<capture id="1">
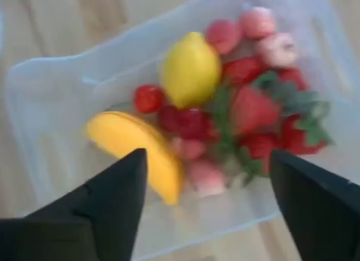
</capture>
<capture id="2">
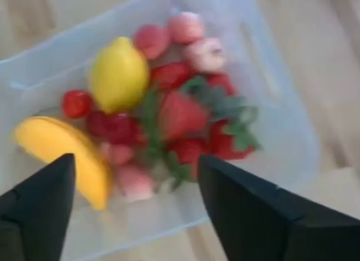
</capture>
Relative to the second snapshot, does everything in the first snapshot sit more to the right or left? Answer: right
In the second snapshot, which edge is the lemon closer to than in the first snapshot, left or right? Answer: left
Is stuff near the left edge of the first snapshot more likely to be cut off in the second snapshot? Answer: yes
